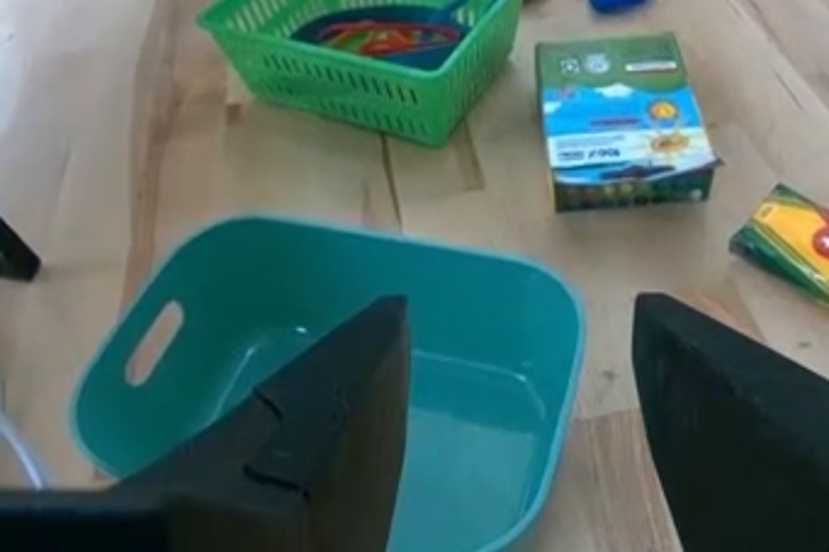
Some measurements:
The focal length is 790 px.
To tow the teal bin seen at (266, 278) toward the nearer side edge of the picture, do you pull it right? No
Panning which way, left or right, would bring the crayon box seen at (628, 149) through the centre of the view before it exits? Right
